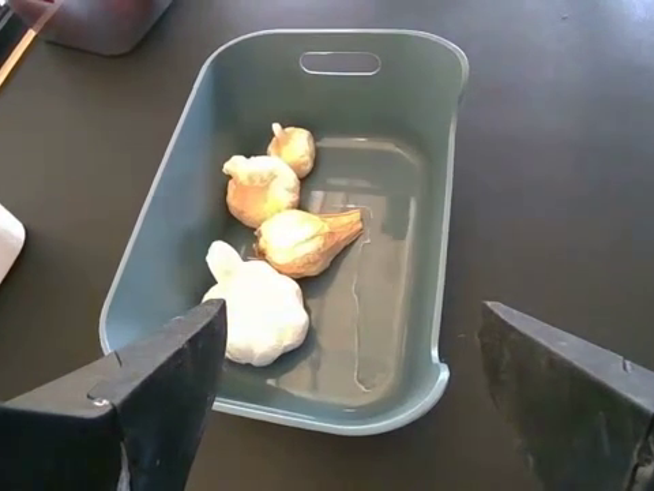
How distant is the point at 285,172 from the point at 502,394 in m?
0.192

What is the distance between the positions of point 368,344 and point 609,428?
0.590 ft

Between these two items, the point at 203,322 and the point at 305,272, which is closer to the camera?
the point at 203,322

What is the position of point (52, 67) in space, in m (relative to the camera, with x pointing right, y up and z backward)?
(-0.254, 0.165, -0.397)

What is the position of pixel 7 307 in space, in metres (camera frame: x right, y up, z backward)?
(-0.216, -0.042, -0.286)

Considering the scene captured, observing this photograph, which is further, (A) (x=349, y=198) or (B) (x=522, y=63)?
(B) (x=522, y=63)

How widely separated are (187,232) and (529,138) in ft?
0.741

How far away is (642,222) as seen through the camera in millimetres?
260

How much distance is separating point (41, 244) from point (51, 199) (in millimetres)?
39

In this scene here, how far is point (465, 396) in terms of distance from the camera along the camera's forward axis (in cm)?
22.9

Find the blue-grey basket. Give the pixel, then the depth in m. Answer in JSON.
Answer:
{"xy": [416, 205], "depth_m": 0.278}

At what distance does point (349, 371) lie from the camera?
23.7 cm

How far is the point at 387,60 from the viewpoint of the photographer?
25.2cm

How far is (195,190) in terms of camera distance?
0.241 metres

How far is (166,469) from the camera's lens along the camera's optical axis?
77mm

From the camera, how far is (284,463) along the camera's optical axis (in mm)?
224

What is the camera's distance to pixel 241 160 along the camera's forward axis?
240mm
